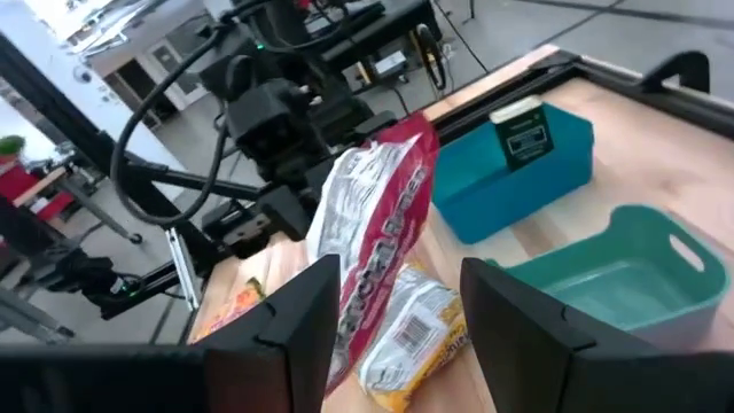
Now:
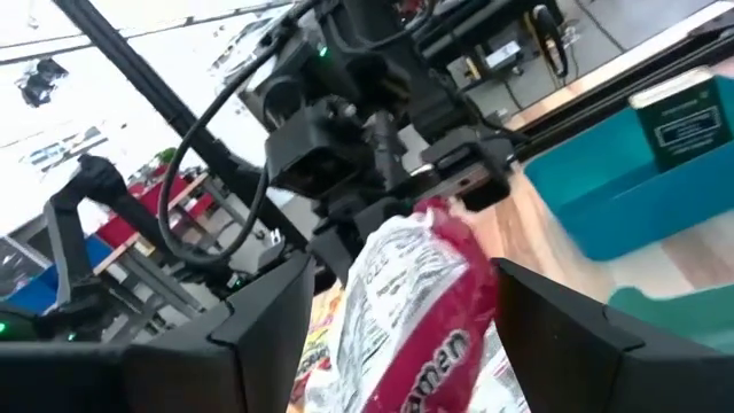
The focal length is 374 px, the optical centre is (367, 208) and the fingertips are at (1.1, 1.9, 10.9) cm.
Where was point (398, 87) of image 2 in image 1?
[316, 83]
